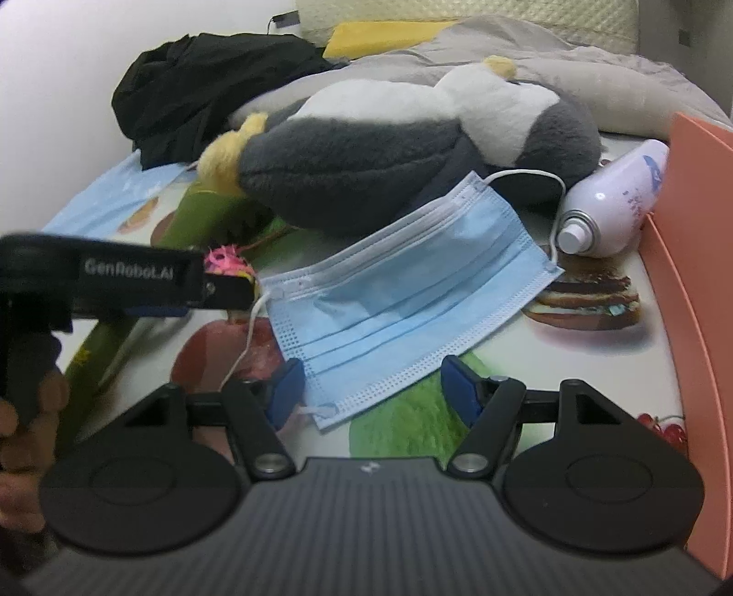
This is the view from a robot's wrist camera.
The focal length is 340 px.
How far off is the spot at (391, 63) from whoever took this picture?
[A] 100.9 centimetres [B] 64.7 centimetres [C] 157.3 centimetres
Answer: B
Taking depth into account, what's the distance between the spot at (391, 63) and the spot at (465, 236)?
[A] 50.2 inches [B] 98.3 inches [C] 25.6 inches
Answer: C
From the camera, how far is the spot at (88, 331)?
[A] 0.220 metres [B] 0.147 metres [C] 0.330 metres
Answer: A
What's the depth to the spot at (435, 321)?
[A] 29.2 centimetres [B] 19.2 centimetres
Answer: B
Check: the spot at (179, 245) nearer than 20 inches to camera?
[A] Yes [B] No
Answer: A
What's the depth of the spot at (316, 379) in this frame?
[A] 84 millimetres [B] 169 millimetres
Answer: B
